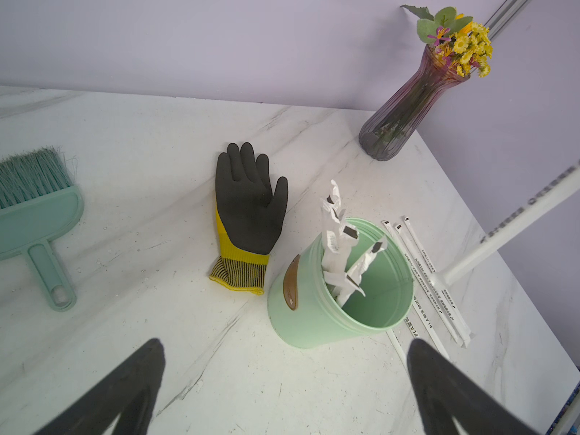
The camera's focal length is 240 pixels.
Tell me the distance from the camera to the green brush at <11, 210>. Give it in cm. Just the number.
27.1
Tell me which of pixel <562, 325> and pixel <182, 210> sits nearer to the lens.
pixel <182, 210>
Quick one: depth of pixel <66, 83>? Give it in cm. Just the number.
38.6
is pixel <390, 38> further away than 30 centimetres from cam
yep
